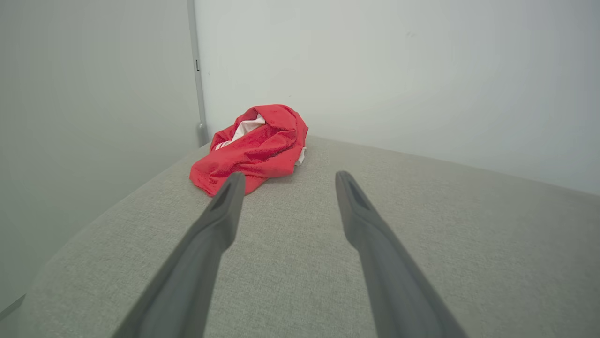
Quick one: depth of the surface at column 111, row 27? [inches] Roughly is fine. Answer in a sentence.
The surface at column 111, row 27 sits 20 inches from the camera.
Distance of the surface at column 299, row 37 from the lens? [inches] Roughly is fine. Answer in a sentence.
From the lens, the surface at column 299, row 37 is about 26 inches away.
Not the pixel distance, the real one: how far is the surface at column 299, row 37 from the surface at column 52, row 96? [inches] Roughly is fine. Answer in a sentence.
The segment joining the surface at column 299, row 37 and the surface at column 52, row 96 has a length of 24 inches.
